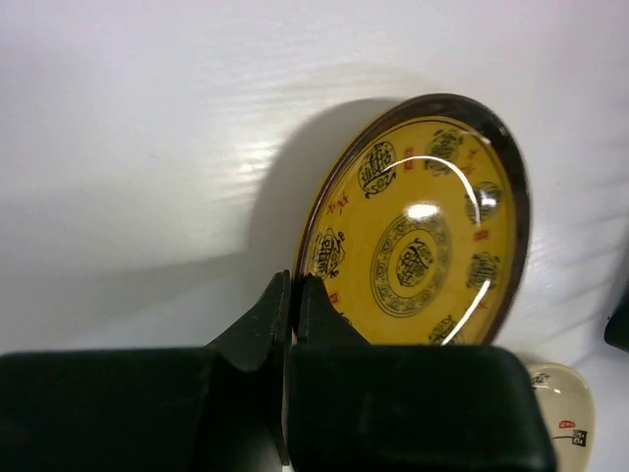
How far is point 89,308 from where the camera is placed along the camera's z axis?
0.136 m

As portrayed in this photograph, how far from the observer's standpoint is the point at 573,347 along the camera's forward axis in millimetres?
267

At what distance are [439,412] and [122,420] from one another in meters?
0.026

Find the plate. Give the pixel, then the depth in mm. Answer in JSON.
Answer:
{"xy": [417, 250], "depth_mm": 177}

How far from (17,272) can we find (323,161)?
0.116 meters

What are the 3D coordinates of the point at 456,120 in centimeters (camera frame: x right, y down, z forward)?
(5.9, -4.9, 16.4)

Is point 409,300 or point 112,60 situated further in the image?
point 409,300

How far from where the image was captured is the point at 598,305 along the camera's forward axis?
270 millimetres

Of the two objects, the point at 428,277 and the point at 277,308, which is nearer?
the point at 277,308

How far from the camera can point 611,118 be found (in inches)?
9.32

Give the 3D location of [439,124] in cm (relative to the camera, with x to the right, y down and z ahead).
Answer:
(5.1, -4.7, 16.1)

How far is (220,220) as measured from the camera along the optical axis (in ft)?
0.490

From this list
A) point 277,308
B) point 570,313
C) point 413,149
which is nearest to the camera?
point 277,308

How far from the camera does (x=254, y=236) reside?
156mm

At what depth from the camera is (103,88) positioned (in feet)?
0.411

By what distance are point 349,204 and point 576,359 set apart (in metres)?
0.231

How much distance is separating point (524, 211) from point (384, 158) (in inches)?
3.65

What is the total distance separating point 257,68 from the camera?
5.67 inches
